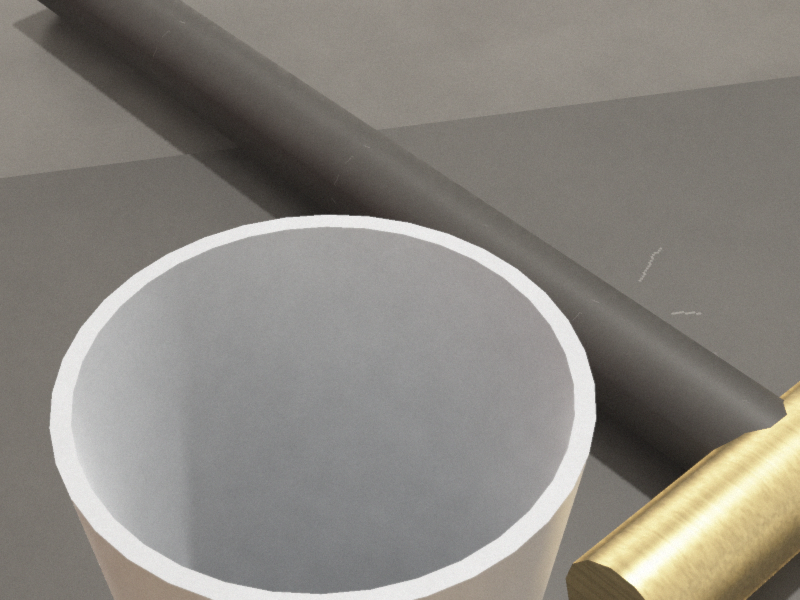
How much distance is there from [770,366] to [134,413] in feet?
0.587

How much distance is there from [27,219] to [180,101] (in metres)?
0.056

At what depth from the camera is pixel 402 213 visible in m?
0.375

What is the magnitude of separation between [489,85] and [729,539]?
0.194 m

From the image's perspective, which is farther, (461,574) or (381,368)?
(381,368)

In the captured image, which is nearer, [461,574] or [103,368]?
[461,574]

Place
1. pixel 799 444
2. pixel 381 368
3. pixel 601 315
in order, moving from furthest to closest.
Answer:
pixel 601 315, pixel 799 444, pixel 381 368

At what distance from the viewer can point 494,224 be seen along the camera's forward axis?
366mm

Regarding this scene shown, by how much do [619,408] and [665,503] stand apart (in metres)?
0.038

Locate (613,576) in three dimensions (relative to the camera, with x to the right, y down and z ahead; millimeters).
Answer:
(41, 53, 291)

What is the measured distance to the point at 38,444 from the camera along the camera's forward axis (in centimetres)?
34.8

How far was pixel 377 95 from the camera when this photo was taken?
1.475 ft

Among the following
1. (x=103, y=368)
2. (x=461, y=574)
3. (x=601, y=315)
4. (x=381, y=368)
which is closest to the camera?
(x=461, y=574)

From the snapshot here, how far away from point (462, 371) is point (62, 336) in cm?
14.9

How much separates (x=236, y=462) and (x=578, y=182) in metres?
0.176

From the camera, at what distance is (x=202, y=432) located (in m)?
0.263

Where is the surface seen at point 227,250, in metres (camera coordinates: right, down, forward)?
(-0.028, -0.008, 0.247)

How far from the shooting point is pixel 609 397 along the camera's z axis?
0.340 metres

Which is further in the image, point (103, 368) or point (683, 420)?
point (683, 420)

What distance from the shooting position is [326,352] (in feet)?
0.869

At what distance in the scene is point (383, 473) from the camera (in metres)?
0.280

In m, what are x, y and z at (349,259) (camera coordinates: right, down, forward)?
(-0.008, -0.007, 0.253)

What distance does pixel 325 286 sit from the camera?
25.7 centimetres
